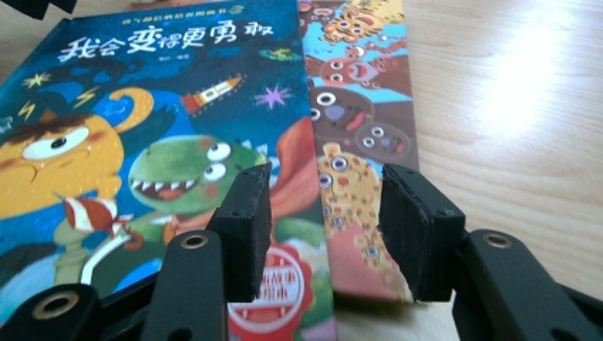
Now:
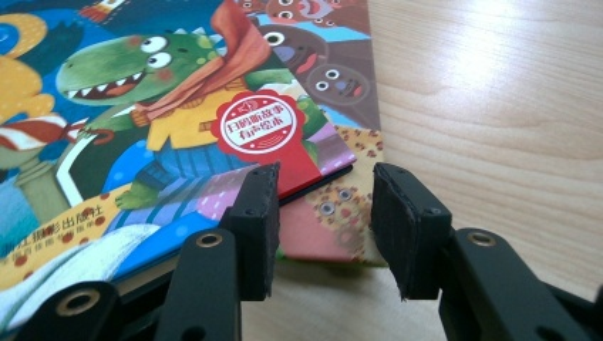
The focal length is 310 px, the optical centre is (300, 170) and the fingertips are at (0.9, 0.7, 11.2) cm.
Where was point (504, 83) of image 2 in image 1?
[537, 134]
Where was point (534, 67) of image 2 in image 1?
[566, 119]
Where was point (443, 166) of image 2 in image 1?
[480, 210]
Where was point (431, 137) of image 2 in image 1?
[468, 182]
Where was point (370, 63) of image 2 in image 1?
[411, 120]
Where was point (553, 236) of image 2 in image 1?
[592, 280]
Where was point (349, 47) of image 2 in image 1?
[392, 108]
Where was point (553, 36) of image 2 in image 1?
[586, 90]
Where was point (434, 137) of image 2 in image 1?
[471, 183]
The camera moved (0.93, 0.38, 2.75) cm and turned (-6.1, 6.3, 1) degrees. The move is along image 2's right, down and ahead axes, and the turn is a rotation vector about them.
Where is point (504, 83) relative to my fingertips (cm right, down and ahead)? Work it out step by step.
In image 1: (537, 134)
Lens distortion: small, but the shift is too small to rely on once the turn is undone
Estimated depth: about 17.5 cm
Right of the camera = (x - centre x) * depth / focal length = (504 - 300) * 17.5 / 310 = 11.5 cm
Down from the camera = (y - centre y) * depth / focal length = (83 - 170) * 17.5 / 310 = -4.9 cm
Offset = (right, down, depth) - fingertips = (11.5, -4.9, 17.5) - (0.9, 0.7, 11.2) = (10.6, -5.6, 6.3) cm
Between the fingers? no
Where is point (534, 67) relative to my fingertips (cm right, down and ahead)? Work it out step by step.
In image 1: (566, 119)
Lens distortion: small
Without the rotation = (566, 119) rotated by (6.1, -6.3, -1) degrees = (516, 86)
Shift in y = 86 - 67 = 19 px
Pixels from centre = 86 - 170 = -84 px
Depth = (focal length * move down - pixels from centre * move ahead) / shift = (310 * 0.38 - (-84) * 2.75) / 19 = (117.8 - (-231)) / 19 = 348.8 / 19 = 18.4 cm
Right of the camera = (x - centre x) * depth / focal length = (534 - 300) * 18.4 / 310 = 13.9 cm
Down from the camera = (y - centre y) * depth / focal length = (67 - 170) * 18.4 / 310 = -6.1 cm
Offset = (right, down, depth) - fingertips = (13.9, -6.1, 18.4) - (0.9, 0.7, 11.2) = (13.0, -6.8, 7.2) cm
Between the fingers? no
